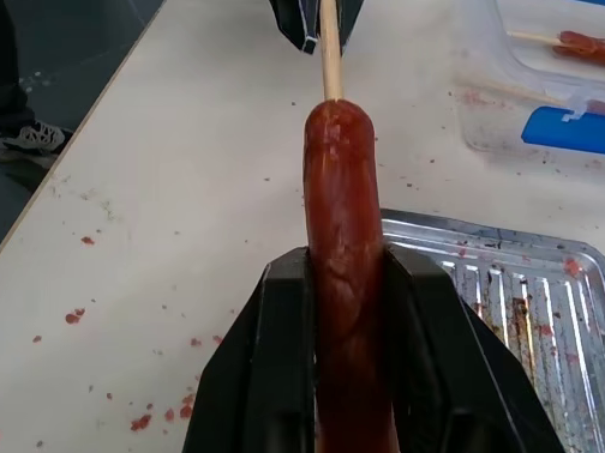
estimated depth of the spot at pixel (x=24, y=418) - 18.0 cm
less depth (the spot at pixel (x=369, y=156) vs the spot at pixel (x=137, y=193)) - the spot at pixel (x=369, y=156)
Euclidean distance the spot at pixel (x=369, y=156) to the spot at pixel (x=511, y=263) - 17.0 cm
range the spot at pixel (x=24, y=418) to the spot at pixel (x=345, y=187) - 16.3 cm
viewer distance to the spot at pixel (x=328, y=106) - 10.0 cm
